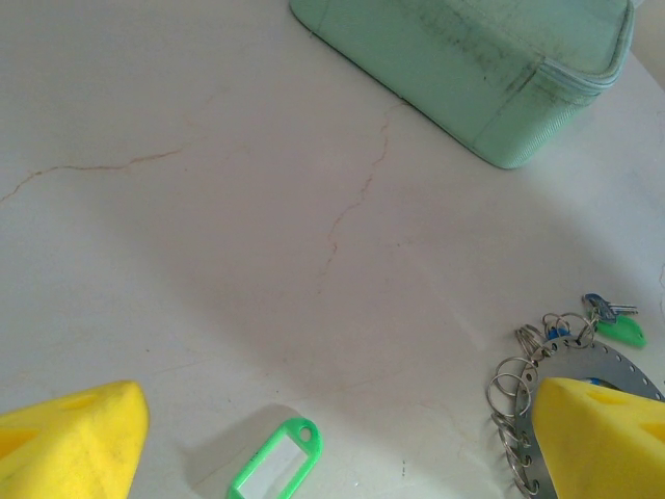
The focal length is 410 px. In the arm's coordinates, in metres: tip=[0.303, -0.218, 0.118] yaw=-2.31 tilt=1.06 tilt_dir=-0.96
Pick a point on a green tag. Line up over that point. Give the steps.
Green tag: at (271, 465)
Where the gripper would land: (255, 450)
Offset right in the image ≈ 0.008 m
Offset up in the image ≈ -0.005 m
Image right, in the arm's axes = (cos(yaw), sin(yaw)) = (cos(-2.31), sin(-2.31)) = (-0.674, -0.739)
Image up, in the arm's axes = (-sin(yaw), cos(yaw)) = (0.739, -0.674)
Move = offset right × image right + offset up × image up = 0.008 × (-0.674, -0.739) + (-0.005) × (0.739, -0.674) = (-0.009, -0.003) m
New position = tip + move = (0.303, -0.218) + (-0.009, -0.003) = (0.294, -0.221) m
Distance to move = √((-0.009)² + (-0.003)²) = 0.009 m
Lined up to begin with (within 0.02 m)? 0.009 < 0.02, so yes
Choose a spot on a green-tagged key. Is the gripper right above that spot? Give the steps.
Green-tagged key: at (627, 332)
Where the gripper would land: (255, 450)
Offset right in the image ≈ 0.253 m
Offset up in the image ≈ 0.083 m
Image right, in the arm's axes = (cos(yaw), sin(yaw)) = (cos(-2.31), sin(-2.31)) = (-0.674, -0.739)
Image up, in the arm's axes = (-sin(yaw), cos(yaw)) = (0.739, -0.674)
Move = offset right × image right + offset up × image up = 0.253 × (-0.674, -0.739) + 0.083 × (0.739, -0.674) = (-0.109, -0.243) m
New position = tip + move = (0.303, -0.218) + (-0.109, -0.243) = (0.194, -0.461) m
Distance to move = √((-0.109)² + (-0.243)²) = 0.266 m
Lined up (within 0.02 m)? 0.266 ≥ 0.02, so no
